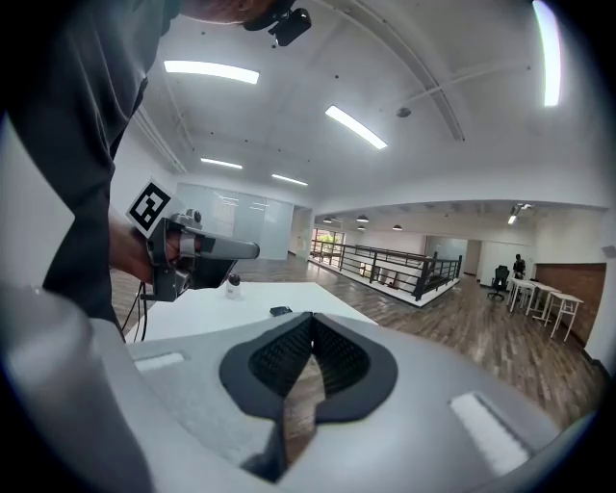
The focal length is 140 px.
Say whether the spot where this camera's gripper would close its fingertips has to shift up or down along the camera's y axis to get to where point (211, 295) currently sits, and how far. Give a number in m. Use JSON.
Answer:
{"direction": "down", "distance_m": 0.199}

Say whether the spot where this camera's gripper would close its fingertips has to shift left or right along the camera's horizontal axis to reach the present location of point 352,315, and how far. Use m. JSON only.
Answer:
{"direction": "right", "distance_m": 0.208}

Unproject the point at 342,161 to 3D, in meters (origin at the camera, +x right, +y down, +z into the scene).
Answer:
(0.921, -2.560, 4.079)

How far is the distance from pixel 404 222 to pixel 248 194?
5.731 m

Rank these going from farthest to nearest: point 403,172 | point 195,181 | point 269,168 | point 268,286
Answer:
point 269,168, point 195,181, point 403,172, point 268,286

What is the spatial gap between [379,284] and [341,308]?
3.385 m

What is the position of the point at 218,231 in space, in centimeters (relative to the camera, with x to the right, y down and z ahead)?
(-305.6, -42.0, 428.5)

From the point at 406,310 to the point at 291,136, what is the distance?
185.44 inches

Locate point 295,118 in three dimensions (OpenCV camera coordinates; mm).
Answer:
(-363, -2801, 2644)

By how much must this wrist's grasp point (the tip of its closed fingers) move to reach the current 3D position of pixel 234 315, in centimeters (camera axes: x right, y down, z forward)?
(-31.0, 23.7, 41.1)

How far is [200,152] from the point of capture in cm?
358.0

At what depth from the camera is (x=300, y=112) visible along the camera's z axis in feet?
7.974

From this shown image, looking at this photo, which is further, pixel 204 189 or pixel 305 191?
pixel 305 191

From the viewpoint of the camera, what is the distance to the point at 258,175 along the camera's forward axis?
470.8cm

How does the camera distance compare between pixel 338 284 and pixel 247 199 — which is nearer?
pixel 338 284

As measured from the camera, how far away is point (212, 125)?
2.661 meters

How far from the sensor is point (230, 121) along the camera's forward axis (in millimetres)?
2632

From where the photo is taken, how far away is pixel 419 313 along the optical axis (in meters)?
2.106

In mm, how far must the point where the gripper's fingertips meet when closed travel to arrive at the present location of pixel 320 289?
900

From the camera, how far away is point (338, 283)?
3.498 meters

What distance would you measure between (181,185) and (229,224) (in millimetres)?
2111

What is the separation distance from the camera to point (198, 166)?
372.4 cm

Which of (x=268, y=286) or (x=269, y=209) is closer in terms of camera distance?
(x=268, y=286)

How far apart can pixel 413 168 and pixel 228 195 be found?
5298 mm

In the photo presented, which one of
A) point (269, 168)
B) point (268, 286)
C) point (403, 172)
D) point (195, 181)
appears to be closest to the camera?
point (268, 286)

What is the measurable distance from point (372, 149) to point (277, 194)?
11.400ft

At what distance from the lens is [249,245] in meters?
0.207
